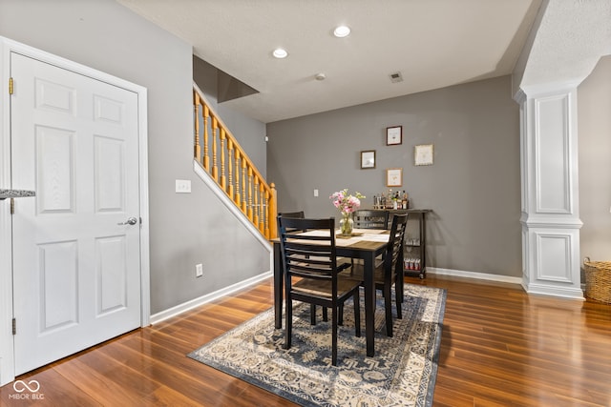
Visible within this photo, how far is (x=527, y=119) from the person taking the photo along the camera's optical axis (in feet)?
10.7

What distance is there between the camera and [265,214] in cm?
436

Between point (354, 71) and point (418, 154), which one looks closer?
point (354, 71)

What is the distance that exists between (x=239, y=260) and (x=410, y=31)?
10.2 feet

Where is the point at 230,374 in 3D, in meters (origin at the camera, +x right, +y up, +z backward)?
(-0.47, -1.07, -1.77)

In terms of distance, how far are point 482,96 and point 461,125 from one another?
1.40ft

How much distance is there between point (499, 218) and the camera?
147 inches

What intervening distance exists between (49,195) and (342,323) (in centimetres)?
239

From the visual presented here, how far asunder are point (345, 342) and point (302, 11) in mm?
2716

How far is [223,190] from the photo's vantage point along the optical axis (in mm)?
3318

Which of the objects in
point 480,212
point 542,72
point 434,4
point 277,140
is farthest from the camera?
point 277,140

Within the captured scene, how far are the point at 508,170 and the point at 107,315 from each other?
464 centimetres

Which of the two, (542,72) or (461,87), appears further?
(461,87)

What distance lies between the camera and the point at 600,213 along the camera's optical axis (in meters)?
3.17

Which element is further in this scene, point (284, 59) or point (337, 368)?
point (284, 59)

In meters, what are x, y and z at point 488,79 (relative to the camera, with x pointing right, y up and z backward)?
(2.43, 1.65, -3.74)

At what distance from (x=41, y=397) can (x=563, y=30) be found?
4415mm

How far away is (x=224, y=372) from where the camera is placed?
179 cm

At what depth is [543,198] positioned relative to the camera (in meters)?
3.19

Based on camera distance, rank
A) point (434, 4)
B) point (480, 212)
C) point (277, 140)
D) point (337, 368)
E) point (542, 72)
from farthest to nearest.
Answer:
1. point (277, 140)
2. point (480, 212)
3. point (542, 72)
4. point (434, 4)
5. point (337, 368)

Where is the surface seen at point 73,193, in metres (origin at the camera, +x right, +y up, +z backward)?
(-1.68, 0.07, -2.03)

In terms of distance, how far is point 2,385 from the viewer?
167 centimetres

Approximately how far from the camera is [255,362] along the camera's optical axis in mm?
1881
